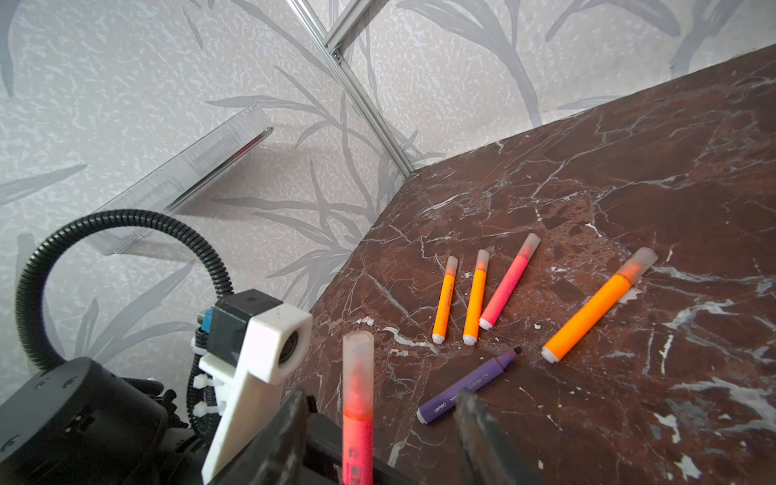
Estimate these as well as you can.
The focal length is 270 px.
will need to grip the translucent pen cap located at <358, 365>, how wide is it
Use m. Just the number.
0.015
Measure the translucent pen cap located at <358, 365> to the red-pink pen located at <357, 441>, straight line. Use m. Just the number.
0.033
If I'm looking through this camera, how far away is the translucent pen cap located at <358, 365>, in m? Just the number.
0.133
